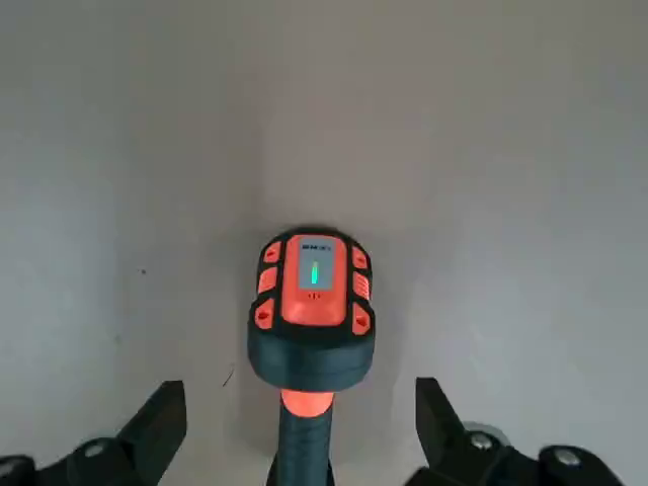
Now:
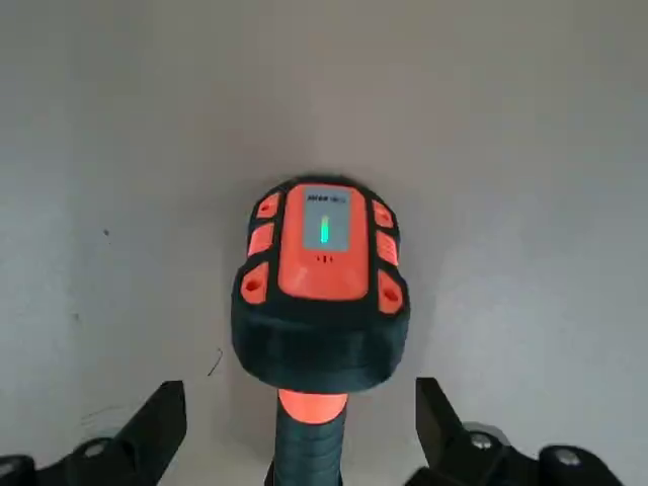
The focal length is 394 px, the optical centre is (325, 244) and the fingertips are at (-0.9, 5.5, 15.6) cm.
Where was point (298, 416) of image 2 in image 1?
[297, 411]
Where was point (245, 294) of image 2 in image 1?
[258, 321]
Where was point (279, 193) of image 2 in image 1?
[281, 242]
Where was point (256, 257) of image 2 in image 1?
[264, 294]
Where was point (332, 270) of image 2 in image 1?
[319, 304]
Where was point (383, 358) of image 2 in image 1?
[357, 367]
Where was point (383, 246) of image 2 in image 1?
[358, 284]
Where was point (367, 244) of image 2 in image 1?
[345, 283]
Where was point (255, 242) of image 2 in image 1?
[263, 282]
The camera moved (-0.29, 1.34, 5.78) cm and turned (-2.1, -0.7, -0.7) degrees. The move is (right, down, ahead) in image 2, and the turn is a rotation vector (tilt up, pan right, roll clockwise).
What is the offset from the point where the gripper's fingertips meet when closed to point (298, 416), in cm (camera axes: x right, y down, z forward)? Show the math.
In image 1: (297, 411)
Lens distortion: small
With the camera's turn undone = (297, 411) rotated by (2.1, 0.7, 0.7) degrees = (300, 394)
Parallax in y = 394 − 416 = -22 px
Pixels from centre = 394 − 244 = 150 px
Depth = (focal length × move down − pixels from centre × move ahead) / parallax = (394 × 1.34 − 150 × 5.78) / (-22) = (527.96 − 867) / (-22) = -339.04 / (-22) = 15.4 cm
Right of the camera = (x − centre x) × depth / focal length = (298 − 325) × 15.4 / 394 = -1.1 cm
Down from the camera = (y − centre y) × depth / focal length = (416 − 244) × 15.4 / 394 = 6.7 cm
From the fingertips = (right, down, depth) − fingertips = (-1.1, 6.7, 15.4) − (-0.9, 5.5, 15.6) = (-0.2, 1.2, -0.2) cm
If I closed now, would that point be between the fingertips? maybe
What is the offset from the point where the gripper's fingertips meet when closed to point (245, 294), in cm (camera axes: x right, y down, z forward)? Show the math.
In image 1: (258, 321)
Lens distortion: small
With the camera's turn undone = (258, 321) rotated by (2.1, 0.7, 0.7) degrees = (263, 305)
Parallax in x = 263 − 245 = 18 px
Pixels from centre = 263 − 325 = -62 px
Depth = (focal length × move right − pixels from centre × move ahead) / parallax = (394 × (-0.29) − (-62) × 5.78) / 18 = (-114.26 − (-358.36)) / 18 = 244.1 / 18 = 13.6 cm
Right of the camera = (x − centre x) × depth / focal length = (245 − 325) × 13.6 / 394 = -2.8 cm
Down from the camera = (y − centre y) × depth / focal length = (294 − 244) × 13.6 / 394 = 1.7 cm
From the fingertips = (right, down, depth) − fingertips = (-2.8, 1.7, 13.6) − (-0.9, 5.5, 15.6) = (-1.9, -3.8, -2.0) cm
If I closed now, would that point be between the fingertips? no
